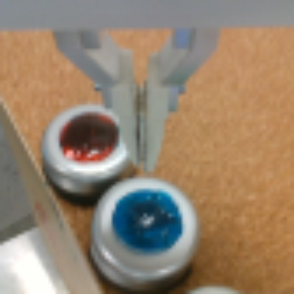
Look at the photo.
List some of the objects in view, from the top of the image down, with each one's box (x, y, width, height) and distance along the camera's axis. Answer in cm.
- silver jar with red top: [42, 105, 91, 98]; 25.0 cm
- silver jar with blue top: [91, 178, 109, 112]; 21.4 cm

